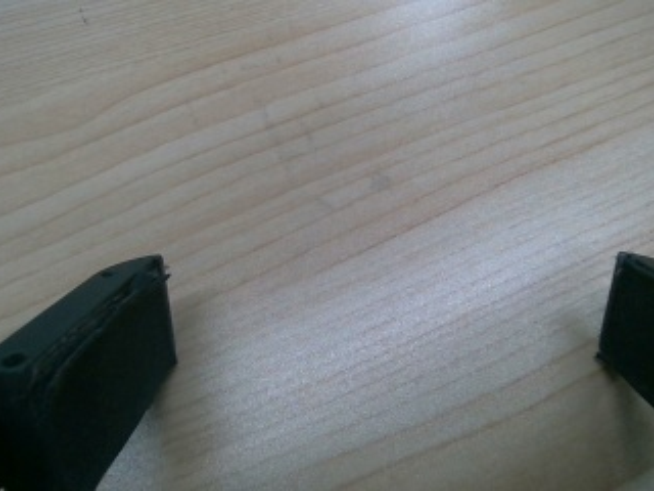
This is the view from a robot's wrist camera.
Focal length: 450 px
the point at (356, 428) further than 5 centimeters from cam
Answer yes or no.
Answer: yes
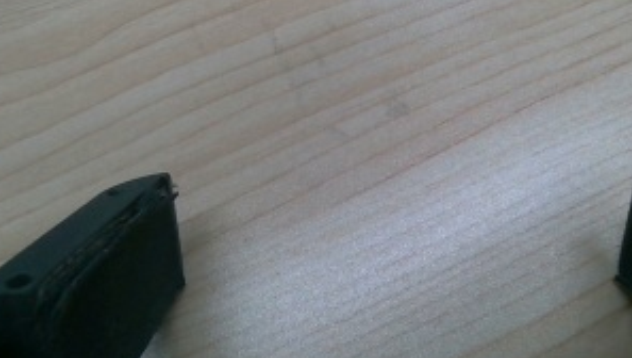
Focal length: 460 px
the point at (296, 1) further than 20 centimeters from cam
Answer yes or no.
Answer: no
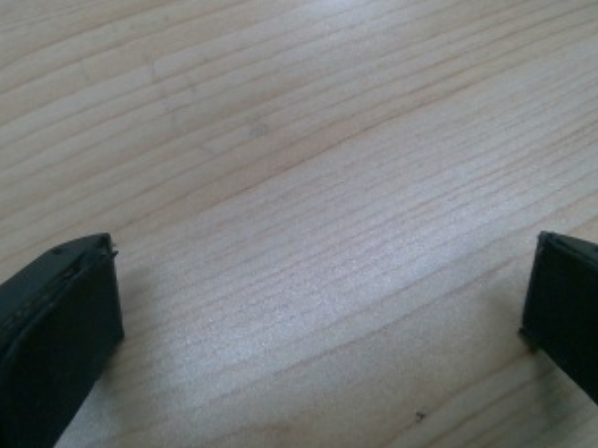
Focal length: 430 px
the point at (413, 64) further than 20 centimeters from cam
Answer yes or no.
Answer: no
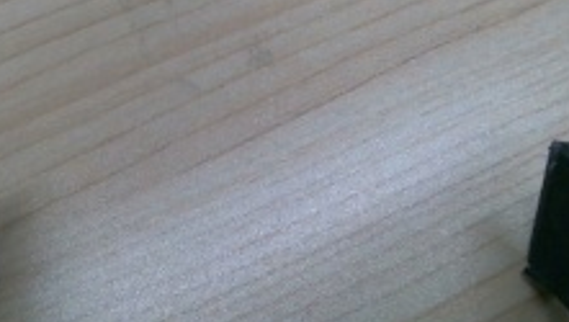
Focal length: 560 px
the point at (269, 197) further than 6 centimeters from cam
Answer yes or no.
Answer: yes
